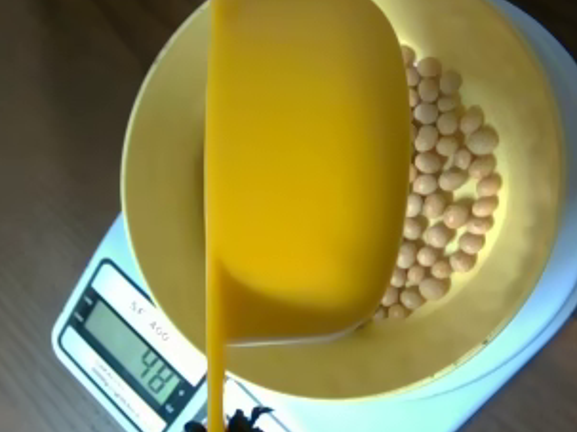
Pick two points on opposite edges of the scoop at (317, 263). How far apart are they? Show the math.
Actual size ≈ 3.0 cm
Opposite edges: (206, 263), (395, 263)
Size in the image = 395 - 206 = 189 px
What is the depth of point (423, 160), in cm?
18.2
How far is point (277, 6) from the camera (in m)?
0.10
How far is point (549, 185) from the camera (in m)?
0.14
